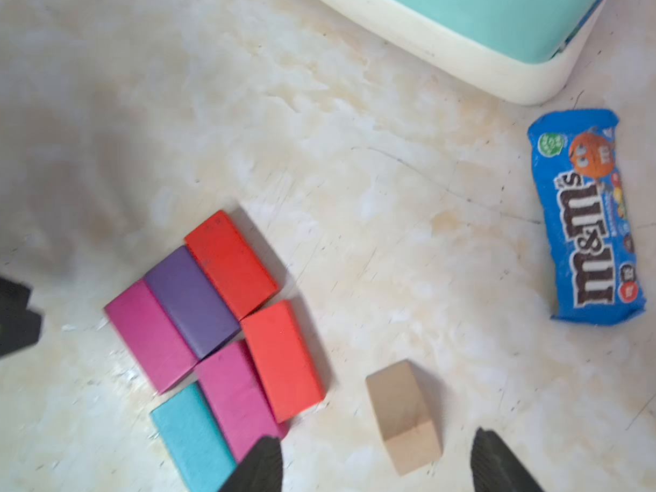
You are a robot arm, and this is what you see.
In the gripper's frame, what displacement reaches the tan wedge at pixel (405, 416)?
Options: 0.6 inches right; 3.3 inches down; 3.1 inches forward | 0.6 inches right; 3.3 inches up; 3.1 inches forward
0.6 inches right; 3.3 inches down; 3.1 inches forward
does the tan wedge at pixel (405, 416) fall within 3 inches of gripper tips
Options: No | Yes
No
